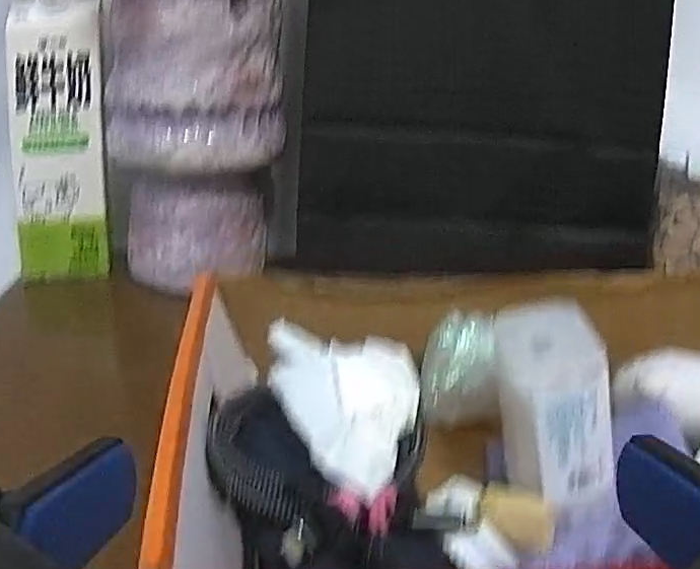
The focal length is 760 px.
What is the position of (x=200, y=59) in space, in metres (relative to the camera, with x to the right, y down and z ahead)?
(-0.100, -0.148, 0.479)

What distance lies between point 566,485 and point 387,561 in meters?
0.09

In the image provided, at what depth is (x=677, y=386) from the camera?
35.5 centimetres

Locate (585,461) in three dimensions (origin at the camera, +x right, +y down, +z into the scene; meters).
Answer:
(0.096, 0.073, 0.293)

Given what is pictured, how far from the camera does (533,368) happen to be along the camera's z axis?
29.4cm

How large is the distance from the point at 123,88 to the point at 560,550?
401 mm

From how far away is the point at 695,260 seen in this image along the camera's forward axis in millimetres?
545

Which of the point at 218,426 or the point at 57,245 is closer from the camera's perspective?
the point at 218,426

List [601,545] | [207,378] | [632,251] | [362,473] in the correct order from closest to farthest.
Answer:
[362,473] < [601,545] < [207,378] < [632,251]

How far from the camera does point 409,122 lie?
509 millimetres

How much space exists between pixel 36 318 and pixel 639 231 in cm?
44.0

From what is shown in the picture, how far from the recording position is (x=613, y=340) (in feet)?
1.43

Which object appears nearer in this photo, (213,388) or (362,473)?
(362,473)

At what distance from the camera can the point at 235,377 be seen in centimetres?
38.7

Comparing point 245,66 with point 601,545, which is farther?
point 245,66

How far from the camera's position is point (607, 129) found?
1.641 feet

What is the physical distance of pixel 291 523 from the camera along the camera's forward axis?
254mm

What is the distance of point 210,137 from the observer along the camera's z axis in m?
0.50

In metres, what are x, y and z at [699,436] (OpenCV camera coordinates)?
(0.171, 0.076, 0.340)

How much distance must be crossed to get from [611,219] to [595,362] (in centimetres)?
26.0

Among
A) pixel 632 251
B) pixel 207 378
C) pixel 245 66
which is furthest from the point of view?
pixel 632 251

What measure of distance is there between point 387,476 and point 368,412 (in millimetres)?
25

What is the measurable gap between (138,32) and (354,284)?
0.23 metres
